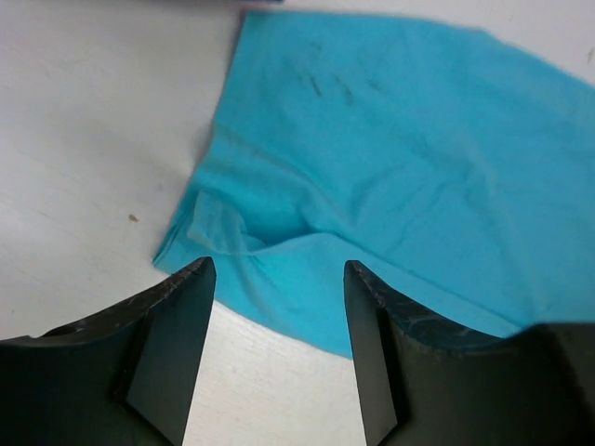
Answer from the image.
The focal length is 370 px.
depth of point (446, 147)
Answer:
301 mm from the camera.
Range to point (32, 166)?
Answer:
241 mm, roughly.
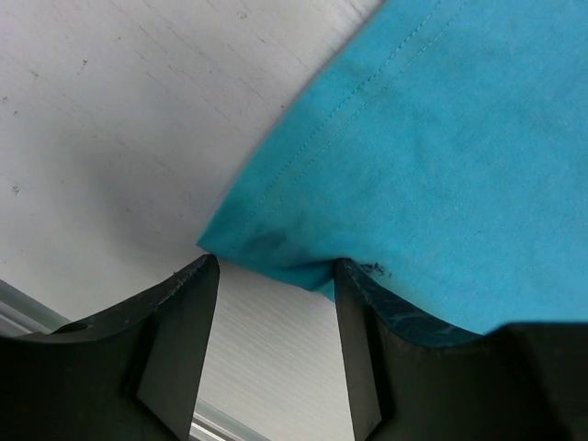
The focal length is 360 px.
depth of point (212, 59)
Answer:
120 mm from the camera.
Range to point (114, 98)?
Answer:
126 mm, roughly.
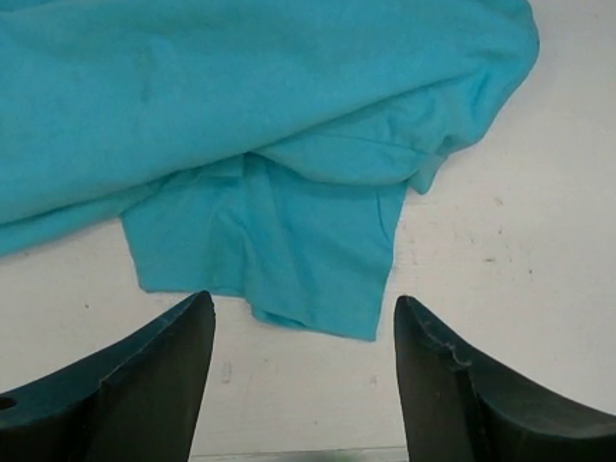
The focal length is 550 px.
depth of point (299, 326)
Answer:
339 mm from the camera.
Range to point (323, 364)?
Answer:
346 mm, roughly.
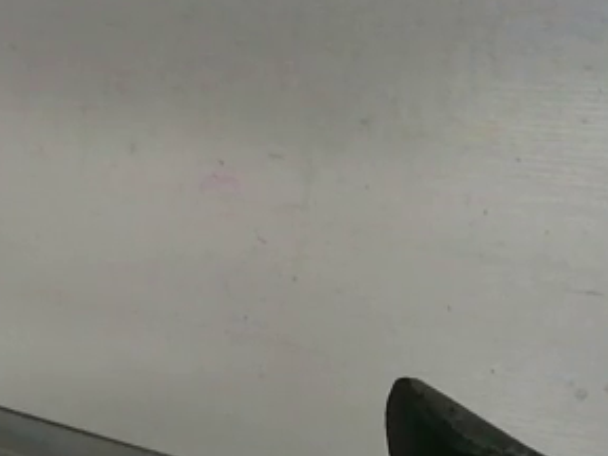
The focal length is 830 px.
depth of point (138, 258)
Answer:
561 mm from the camera.
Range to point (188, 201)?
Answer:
550 mm, roughly.
